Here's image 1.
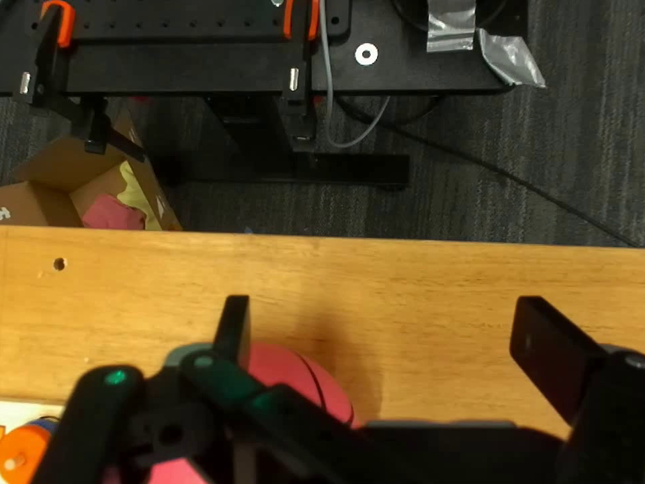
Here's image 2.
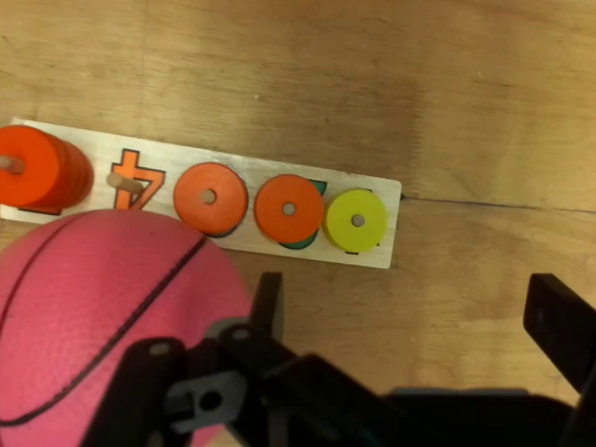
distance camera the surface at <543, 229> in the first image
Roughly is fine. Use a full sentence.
The surface at <543, 229> in the first image has a depth from the camera of 1189 millimeters.
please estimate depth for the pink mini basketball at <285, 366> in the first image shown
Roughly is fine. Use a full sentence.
The z-distance from the camera to the pink mini basketball at <285, 366> in the first image shown is 236 millimeters.
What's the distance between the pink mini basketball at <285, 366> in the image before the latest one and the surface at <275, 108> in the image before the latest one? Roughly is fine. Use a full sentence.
The vector from the pink mini basketball at <285, 366> in the image before the latest one to the surface at <275, 108> in the image before the latest one has a length of 637 millimeters.
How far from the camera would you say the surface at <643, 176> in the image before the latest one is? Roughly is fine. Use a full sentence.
Measured from the camera, the surface at <643, 176> in the image before the latest one is 1184 millimeters away.
